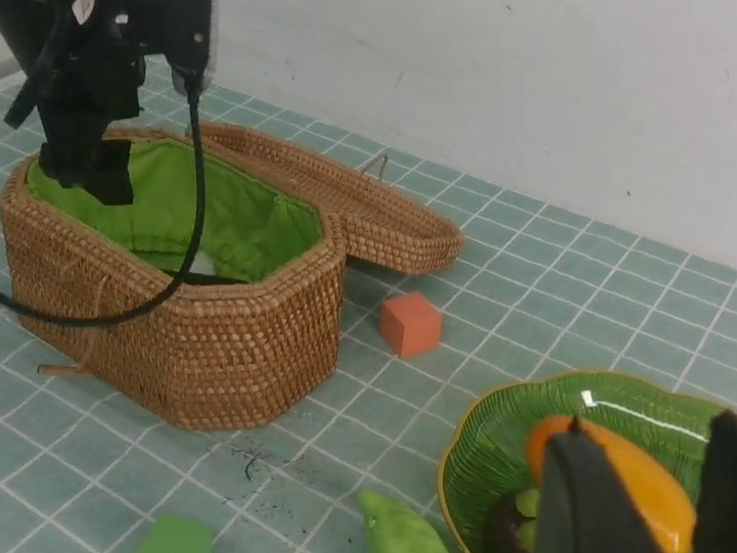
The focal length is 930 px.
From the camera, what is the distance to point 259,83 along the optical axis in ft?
3.583

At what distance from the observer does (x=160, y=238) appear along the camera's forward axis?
2.552 feet

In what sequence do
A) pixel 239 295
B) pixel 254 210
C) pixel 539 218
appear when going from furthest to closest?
pixel 539 218 > pixel 254 210 > pixel 239 295

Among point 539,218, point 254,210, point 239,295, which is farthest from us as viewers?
point 539,218

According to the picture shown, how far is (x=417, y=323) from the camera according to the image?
747 millimetres

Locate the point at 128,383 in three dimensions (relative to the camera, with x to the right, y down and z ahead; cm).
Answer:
(-17.6, 7.9, 66.7)

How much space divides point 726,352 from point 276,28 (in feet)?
1.883

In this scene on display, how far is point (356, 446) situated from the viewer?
0.674 m

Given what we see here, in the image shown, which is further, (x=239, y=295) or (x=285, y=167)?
(x=285, y=167)

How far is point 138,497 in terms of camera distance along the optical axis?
0.617 meters

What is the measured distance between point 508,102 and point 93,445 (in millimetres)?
528

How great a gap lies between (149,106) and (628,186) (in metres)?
0.530

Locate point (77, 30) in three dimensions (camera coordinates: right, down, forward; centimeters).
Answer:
(-16.1, -13.6, 50.2)

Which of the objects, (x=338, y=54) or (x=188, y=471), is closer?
(x=188, y=471)

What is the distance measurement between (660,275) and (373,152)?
327 mm

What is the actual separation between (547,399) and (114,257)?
0.321 metres

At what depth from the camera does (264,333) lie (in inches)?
23.81

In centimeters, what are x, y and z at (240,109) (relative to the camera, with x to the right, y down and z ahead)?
(-14.9, -19.5, 107.4)

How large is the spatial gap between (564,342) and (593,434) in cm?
15.9

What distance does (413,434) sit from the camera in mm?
687

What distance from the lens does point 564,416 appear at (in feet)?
2.195

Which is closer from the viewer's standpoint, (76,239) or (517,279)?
(76,239)

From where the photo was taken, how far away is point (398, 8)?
941 mm
